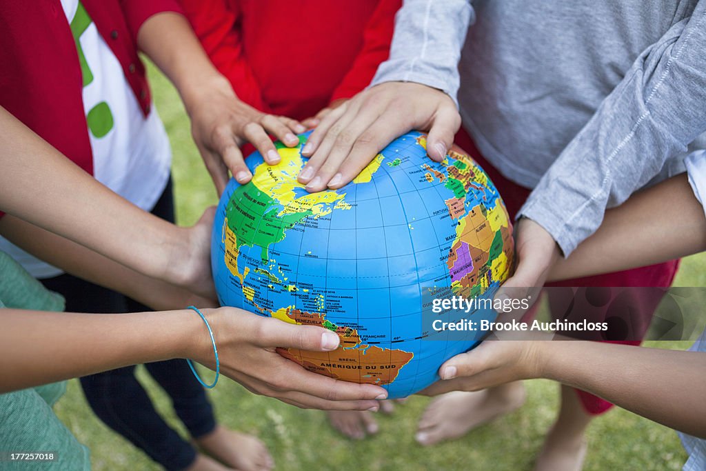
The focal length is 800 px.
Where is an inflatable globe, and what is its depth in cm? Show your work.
Location: (365, 257)
Opposite edges: (213, 253), (509, 261)
Size in pixels = sqrt((509 - 213)**2 + (261 - 253)**2) = 296 px
Actual size ~ 24.5 cm
Distance from the camera = focal length * actual size / size in pixels = 800 * 24.5 / 296 = 66.2 cm
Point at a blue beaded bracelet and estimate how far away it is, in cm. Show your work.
Location: (214, 352)
Opposite edges: (197, 307), (209, 388)
Size in pixels = sqrt((209 - 197)**2 + (388 - 307)**2) = 82 px
Actual size ~ 7.3 cm
Distance from the camera = focal length * actual size / size in pixels = 800 * 7.3 / 82 = 71.2 cm
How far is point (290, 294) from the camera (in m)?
0.652
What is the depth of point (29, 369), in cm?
58.1
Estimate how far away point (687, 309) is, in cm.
76.4
